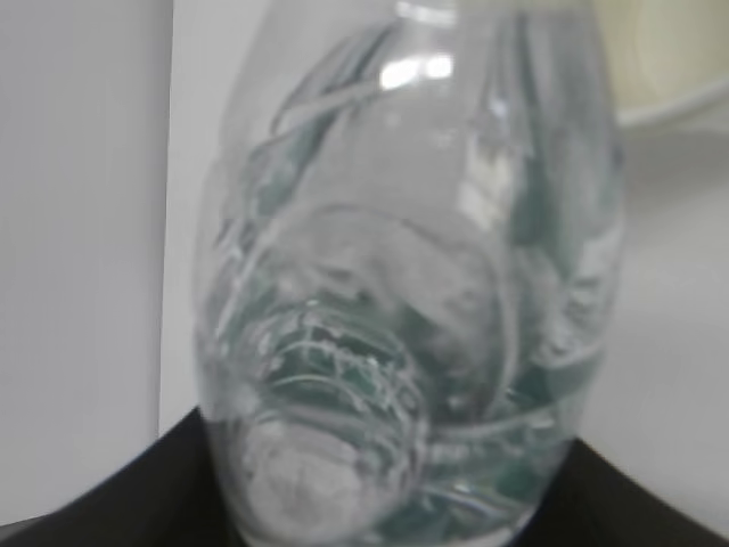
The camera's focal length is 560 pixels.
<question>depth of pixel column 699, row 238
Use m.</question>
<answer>0.189 m</answer>
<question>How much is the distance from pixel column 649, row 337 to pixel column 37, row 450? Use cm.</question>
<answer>34.7 cm</answer>
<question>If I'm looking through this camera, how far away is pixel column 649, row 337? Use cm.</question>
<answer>19.6 cm</answer>
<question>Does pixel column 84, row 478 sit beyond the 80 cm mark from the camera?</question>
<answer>no</answer>
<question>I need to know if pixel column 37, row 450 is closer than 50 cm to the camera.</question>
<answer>yes</answer>
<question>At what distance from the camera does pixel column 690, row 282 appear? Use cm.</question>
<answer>18.9 cm</answer>
